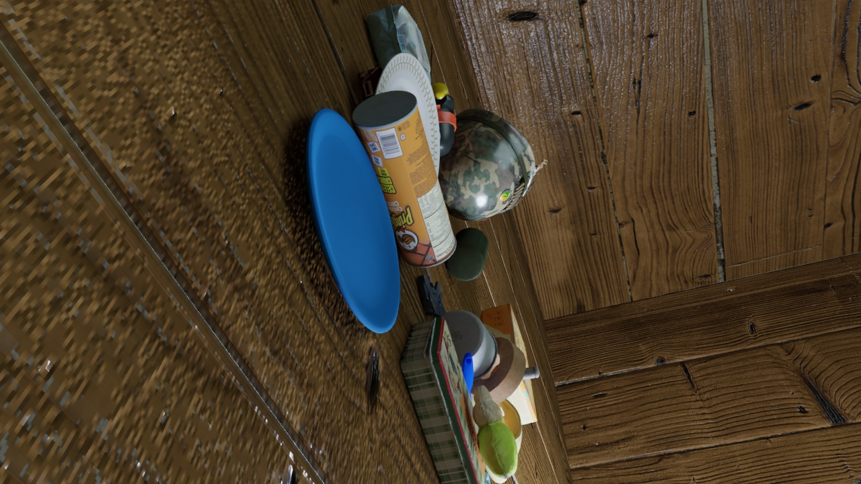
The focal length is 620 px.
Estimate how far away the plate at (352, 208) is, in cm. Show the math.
Edge pixels: (324, 109), (381, 333)
Real span across the view ≈ 22.9 cm
Apparent span = sqrt((381 - 324)^2 + (333 - 109)^2) = 231 px
Depth = focal length * real span / apparent span = 620 * 22.9 / 231 = 61.5 cm
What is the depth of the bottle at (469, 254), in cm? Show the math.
Edge pixels: (478, 229), (458, 280)
Real span across the view ≈ 10.6 cm
Apparent span = sqrt((478 - 458)^2 + (280 - 229)^2) = 55 px
Depth = focal length * real span / apparent span = 620 * 10.6 / 55 = 119.5 cm
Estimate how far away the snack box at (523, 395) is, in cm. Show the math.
Edge pixels: (496, 306), (534, 422)
Real span across the view ≈ 24.5 cm
Apparent span = sqrt((534 - 496)^2 + (422 - 306)^2) = 122 px
Depth = focal length * real span / apparent span = 620 * 24.5 / 122 = 124.5 cm
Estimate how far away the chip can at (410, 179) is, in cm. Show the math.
Edge pixels: (380, 93), (432, 267)
Real span across the view ≈ 22.1 cm
Apparent span = sqrt((432 - 380)^2 + (267 - 93)^2) = 182 px
Depth = focal length * real span / apparent span = 620 * 22.1 / 182 = 75.3 cm
